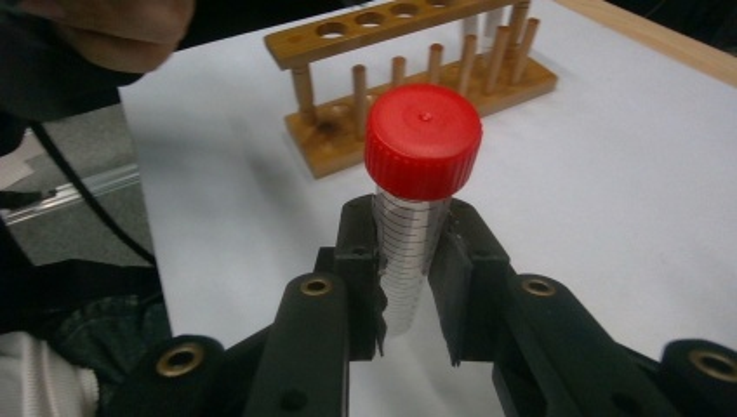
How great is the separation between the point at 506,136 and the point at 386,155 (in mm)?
279

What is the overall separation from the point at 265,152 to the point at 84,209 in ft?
3.762

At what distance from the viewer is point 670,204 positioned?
10.34 inches

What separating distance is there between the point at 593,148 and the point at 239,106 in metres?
0.308

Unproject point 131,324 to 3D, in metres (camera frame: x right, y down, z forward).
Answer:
(-0.181, 0.089, 0.286)

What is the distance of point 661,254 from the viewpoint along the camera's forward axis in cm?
23.8

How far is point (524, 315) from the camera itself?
6.3 centimetres

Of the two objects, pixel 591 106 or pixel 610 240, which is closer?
pixel 610 240

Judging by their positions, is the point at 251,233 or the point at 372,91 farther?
the point at 372,91

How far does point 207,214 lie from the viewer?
27.0cm

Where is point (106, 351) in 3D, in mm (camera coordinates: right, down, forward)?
(-184, 102, 264)

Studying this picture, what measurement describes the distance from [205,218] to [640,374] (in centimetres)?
26.6

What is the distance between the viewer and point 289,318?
0.061 metres

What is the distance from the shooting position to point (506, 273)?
0.074 m

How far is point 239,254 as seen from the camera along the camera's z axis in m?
0.247

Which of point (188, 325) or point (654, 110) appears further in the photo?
point (654, 110)

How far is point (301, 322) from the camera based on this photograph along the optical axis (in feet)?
0.198

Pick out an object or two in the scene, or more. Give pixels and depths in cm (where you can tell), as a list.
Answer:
- wooden rack (409, 79)
- red-capped tube (418, 186): 6.5 cm
